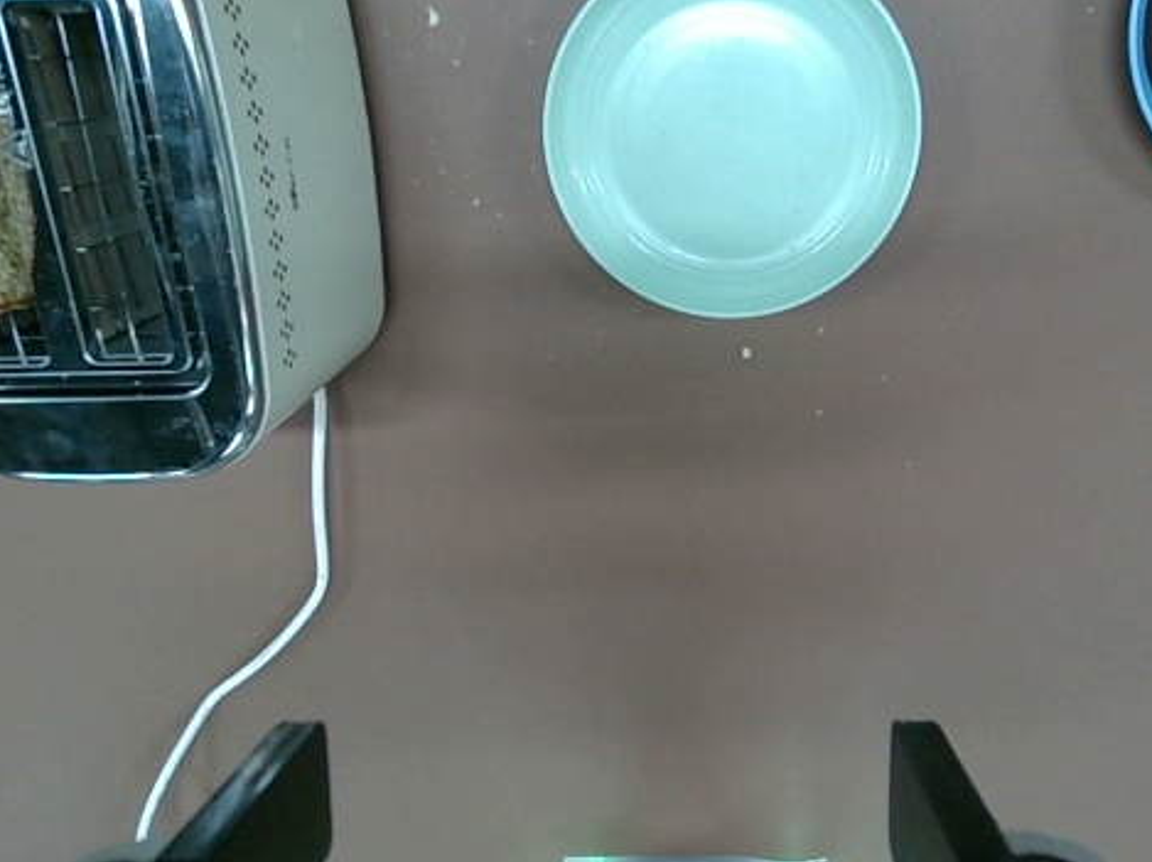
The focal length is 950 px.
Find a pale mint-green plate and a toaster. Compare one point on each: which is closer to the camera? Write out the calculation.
Pale mint-green plate: at (733, 99), depth ≈ 51.5 cm
Toaster: at (151, 15), depth ≈ 34.4 cm
Comparison: 34.4 < 51.5
Answer: toaster
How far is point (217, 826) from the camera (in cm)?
11.7
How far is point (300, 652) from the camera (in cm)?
65.6
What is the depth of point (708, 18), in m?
0.500
